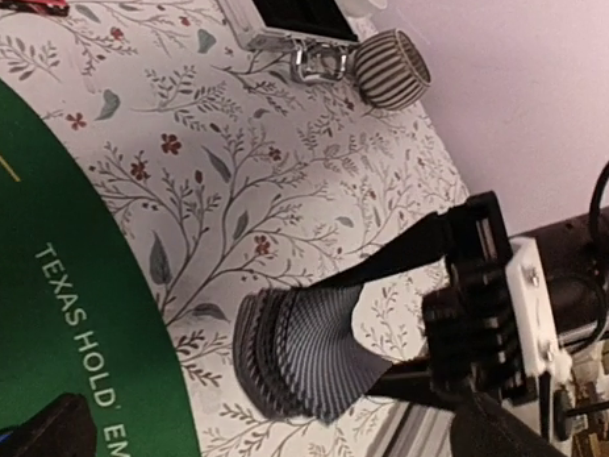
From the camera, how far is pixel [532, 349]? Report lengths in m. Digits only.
0.124

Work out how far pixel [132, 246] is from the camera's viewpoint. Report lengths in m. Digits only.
0.239

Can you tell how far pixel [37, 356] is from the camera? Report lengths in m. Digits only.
0.176

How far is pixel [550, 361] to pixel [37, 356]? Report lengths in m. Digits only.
0.211

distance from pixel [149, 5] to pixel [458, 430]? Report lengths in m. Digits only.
0.351

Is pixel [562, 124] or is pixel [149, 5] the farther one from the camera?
pixel [562, 124]

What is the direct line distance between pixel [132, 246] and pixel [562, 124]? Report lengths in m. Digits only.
0.715

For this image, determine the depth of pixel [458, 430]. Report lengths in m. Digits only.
0.097

